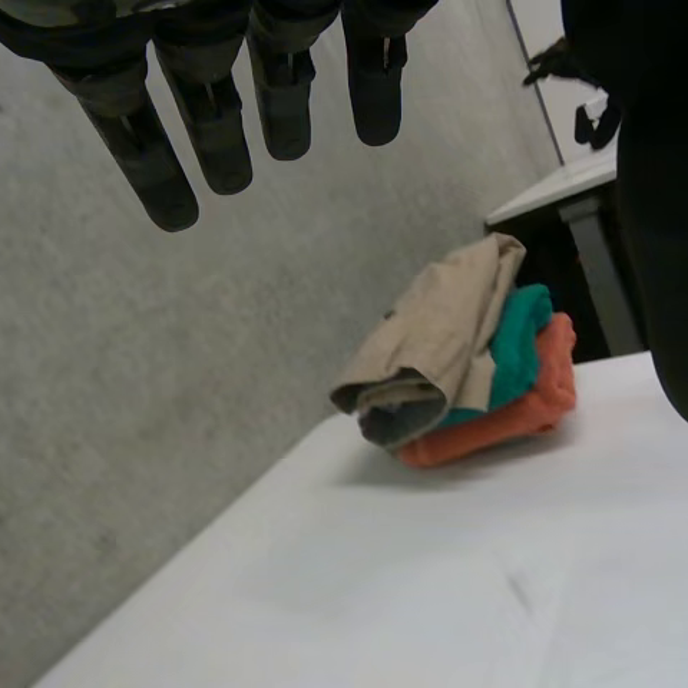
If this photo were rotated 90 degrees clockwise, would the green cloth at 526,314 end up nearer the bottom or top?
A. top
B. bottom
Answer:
B.
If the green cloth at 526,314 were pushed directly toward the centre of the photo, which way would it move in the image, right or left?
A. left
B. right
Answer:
A.
